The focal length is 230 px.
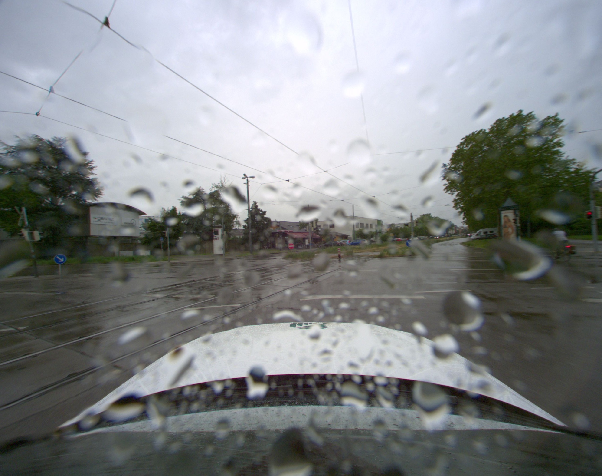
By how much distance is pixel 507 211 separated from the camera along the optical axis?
24.0 meters

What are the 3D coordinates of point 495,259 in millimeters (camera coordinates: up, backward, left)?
(-1238, -12197, -10286)

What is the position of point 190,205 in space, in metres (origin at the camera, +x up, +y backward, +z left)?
(8.34, -61.81, 31.45)

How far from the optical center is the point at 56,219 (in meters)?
34.0

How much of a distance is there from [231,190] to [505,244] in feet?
126

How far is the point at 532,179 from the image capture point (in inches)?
992

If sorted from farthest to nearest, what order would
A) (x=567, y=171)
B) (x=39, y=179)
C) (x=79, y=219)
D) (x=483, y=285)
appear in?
(x=79, y=219) > (x=39, y=179) > (x=567, y=171) > (x=483, y=285)

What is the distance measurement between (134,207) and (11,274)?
105 feet

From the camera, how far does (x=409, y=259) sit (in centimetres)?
1727

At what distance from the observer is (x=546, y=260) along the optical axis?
1092 centimetres

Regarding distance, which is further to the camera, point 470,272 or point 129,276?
point 129,276

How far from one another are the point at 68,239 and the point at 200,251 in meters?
20.6

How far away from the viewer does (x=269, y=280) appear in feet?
29.5

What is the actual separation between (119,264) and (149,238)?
12794mm

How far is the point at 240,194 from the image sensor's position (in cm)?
3963

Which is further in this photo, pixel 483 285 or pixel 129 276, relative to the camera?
pixel 129 276

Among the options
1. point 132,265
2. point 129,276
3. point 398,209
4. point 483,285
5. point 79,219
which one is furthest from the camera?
point 79,219

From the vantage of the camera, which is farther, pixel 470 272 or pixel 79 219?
pixel 79 219

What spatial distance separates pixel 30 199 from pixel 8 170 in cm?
926

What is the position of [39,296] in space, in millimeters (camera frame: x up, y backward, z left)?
(-3459, -13107, 15467)

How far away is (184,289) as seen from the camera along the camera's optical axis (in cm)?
804

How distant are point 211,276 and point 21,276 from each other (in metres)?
15.4

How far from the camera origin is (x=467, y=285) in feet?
20.8
